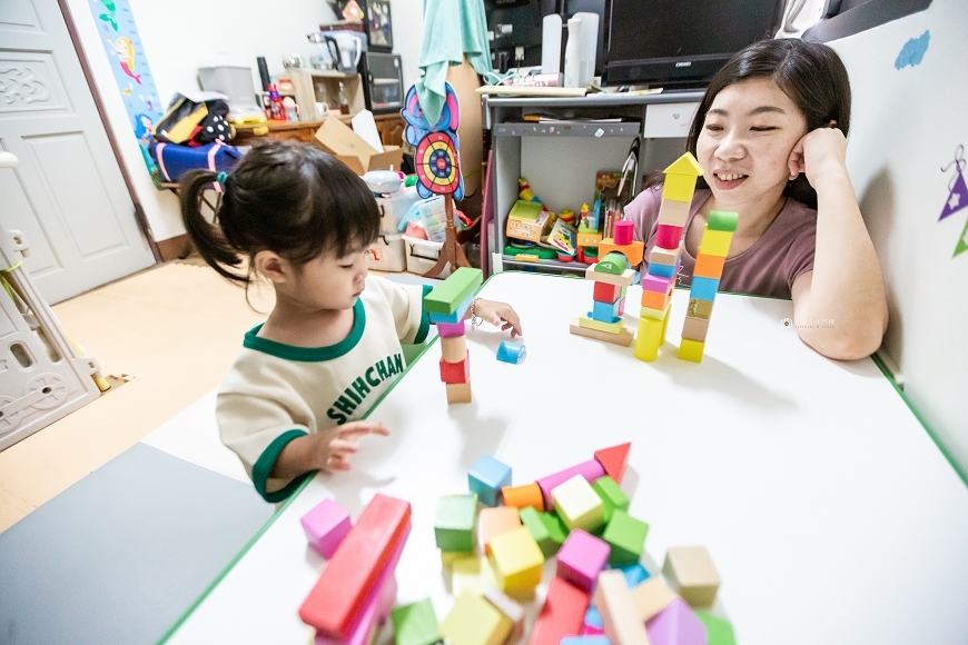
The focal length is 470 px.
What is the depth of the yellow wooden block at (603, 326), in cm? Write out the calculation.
Edge pixels: (578, 324), (623, 326)
Real span ≈ 6.6 cm
Apparent span = sqrt((623 - 578)^2 + (326 - 324)^2) = 45 px
Distance from the camera = focal length * real span / apparent span = 470 * 6.6 / 45 = 68.9 cm
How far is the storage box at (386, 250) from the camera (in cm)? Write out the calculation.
Edge pixels: (367, 256), (405, 256)
Real span ≈ 20.3 cm
Apparent span = 405 - 367 = 38 px
Distance from the camera = focal length * real span / apparent span = 470 * 20.3 / 38 = 251.1 cm
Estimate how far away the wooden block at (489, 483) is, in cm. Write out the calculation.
Edge pixels: (503, 463), (480, 501)
Real span ≈ 4.0 cm
Apparent span = sqrt((503 - 480)^2 + (501 - 463)^2) = 44 px
Distance from the camera = focal length * real span / apparent span = 470 * 4.0 / 44 = 42.7 cm
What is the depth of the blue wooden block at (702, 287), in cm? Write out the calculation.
Edge pixels: (691, 285), (717, 290)
Real span ≈ 3.5 cm
Apparent span = sqrt((717 - 691)^2 + (290 - 285)^2) = 26 px
Distance from the camera = focal length * real span / apparent span = 470 * 3.5 / 26 = 63.3 cm
